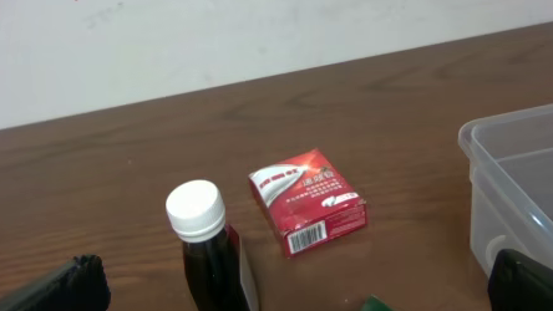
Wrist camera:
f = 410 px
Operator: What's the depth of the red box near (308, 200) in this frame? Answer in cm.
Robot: Approximately 32.2 centimetres.
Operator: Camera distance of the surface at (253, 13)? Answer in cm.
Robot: Roughly 55.8 centimetres.
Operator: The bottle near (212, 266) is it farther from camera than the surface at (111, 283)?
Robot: no
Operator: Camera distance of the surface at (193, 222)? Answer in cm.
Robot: Roughly 22.0 centimetres from the viewpoint.
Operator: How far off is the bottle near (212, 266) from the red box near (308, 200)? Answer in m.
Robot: Close to 0.111 metres.
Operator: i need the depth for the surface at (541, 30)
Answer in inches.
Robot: 23.2 inches.
